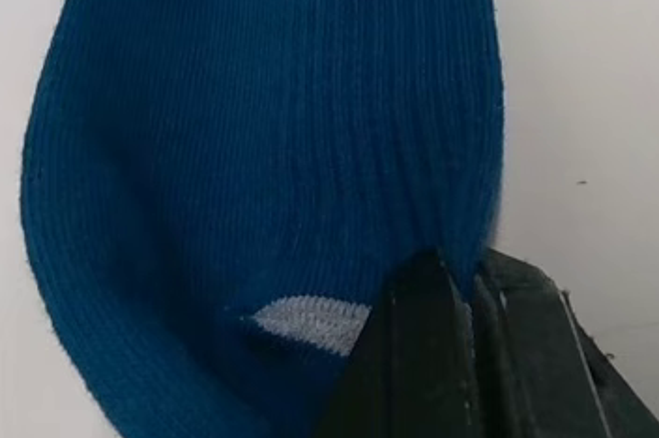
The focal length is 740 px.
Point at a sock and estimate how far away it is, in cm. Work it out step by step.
Location: (266, 115)
Endpoints: (25, 165), (498, 165)
Size in the image = 498 - 25 = 473 px
Actual size ≈ 7.1 cm
Depth = focal length × actual size / size in the image = 740 × 7.1 / 473 = 11.1 cm
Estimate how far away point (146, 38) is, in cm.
12.9
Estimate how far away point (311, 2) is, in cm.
11.8
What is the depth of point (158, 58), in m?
0.126
